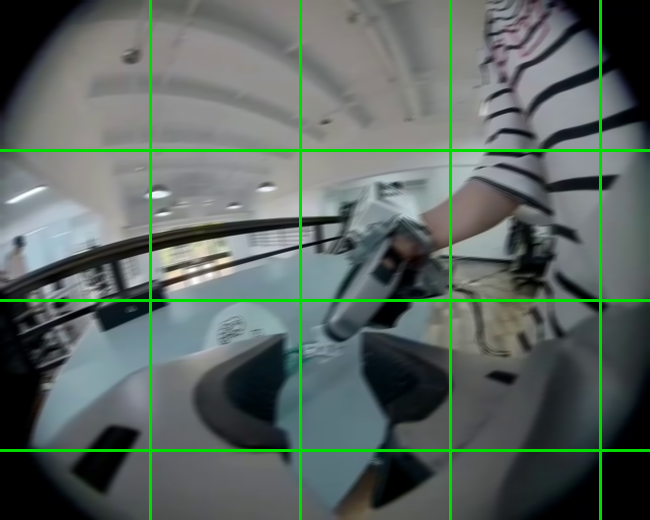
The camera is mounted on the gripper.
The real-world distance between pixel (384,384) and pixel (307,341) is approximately 0.2m.
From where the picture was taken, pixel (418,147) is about 3.1m away.
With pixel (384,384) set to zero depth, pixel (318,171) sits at 4.8m.
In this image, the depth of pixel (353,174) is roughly 4.3m.
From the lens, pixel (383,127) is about 3.3m away.
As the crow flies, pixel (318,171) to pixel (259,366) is 5.7m.
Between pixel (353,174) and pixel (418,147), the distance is 2.0m.
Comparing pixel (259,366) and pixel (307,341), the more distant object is pixel (307,341).
